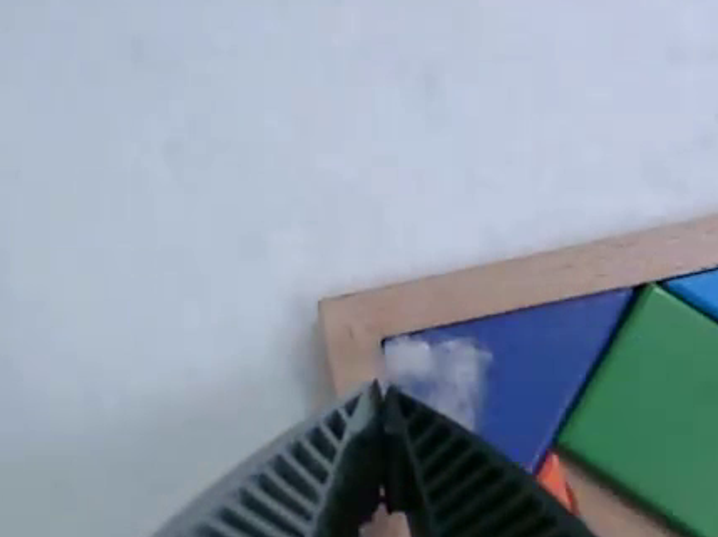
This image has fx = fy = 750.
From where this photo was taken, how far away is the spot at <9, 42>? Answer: 16.1 centimetres or so.
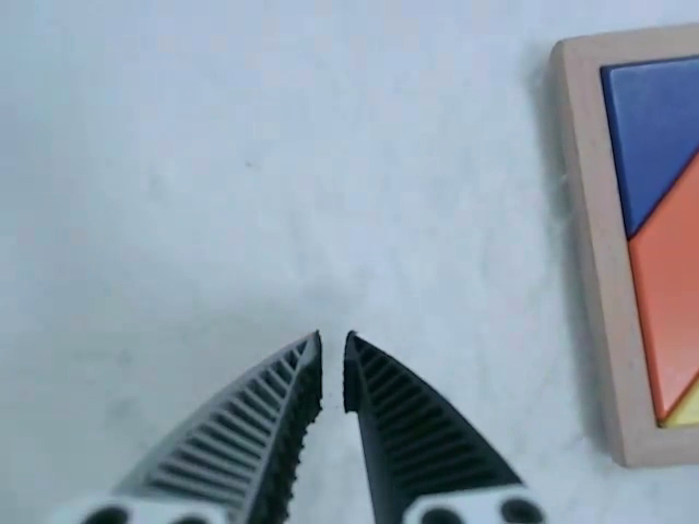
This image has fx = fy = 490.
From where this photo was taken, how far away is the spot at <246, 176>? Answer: 14.9 centimetres or so.
